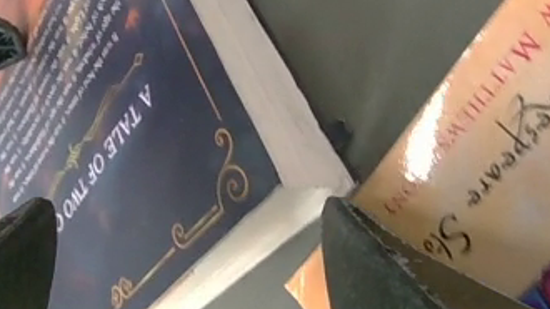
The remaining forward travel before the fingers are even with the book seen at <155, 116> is 32 millimetres.
